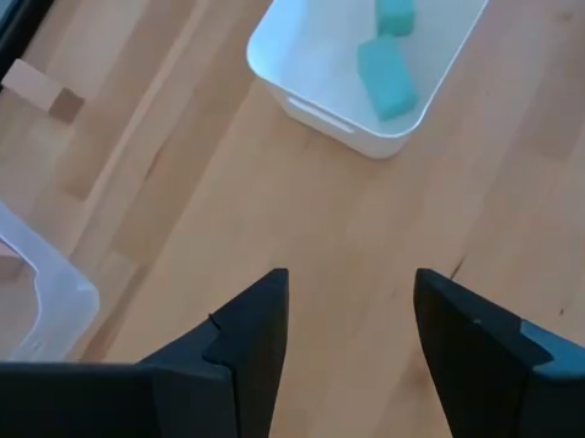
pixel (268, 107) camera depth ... 37.6 cm
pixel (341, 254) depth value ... 34.6 cm
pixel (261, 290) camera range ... 9.2 cm
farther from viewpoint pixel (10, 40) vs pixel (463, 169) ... pixel (10, 40)
